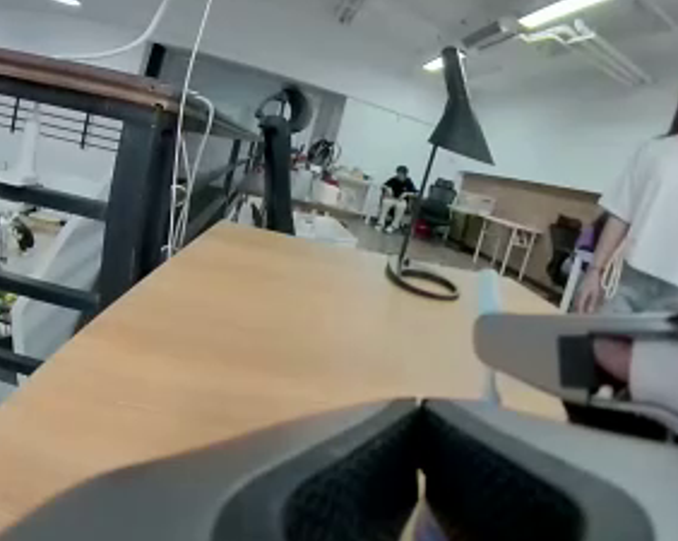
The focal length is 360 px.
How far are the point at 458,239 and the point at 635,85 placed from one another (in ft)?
11.297

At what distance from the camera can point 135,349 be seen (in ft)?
1.047

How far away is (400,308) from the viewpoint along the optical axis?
587 mm

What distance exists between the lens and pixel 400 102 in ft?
16.930

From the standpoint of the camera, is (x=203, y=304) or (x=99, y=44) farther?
(x=99, y=44)

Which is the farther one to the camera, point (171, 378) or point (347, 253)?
point (347, 253)

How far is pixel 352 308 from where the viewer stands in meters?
0.546

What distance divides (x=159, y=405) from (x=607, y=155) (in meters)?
4.451

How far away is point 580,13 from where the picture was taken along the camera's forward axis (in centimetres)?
253.9

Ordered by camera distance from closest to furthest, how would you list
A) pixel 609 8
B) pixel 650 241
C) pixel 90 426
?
pixel 90 426
pixel 650 241
pixel 609 8

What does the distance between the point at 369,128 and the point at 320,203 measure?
4.031 m

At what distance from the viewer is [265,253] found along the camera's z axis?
70.4 cm

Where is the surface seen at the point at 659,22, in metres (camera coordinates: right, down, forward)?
(3.026, -2.338, 2.147)

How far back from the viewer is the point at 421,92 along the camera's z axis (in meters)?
5.117

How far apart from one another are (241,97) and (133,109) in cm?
508.0

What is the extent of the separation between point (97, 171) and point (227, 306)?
16.825ft

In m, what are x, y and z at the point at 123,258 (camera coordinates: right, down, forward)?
(-0.391, -0.014, 0.637)

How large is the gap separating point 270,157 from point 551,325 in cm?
117.4

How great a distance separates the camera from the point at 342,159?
538.5cm

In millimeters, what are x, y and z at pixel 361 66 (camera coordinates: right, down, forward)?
(267, -3069, 4950)

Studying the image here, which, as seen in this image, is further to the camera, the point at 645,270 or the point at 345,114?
the point at 345,114

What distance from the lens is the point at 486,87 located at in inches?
204.79

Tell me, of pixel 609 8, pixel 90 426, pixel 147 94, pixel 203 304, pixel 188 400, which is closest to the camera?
pixel 90 426
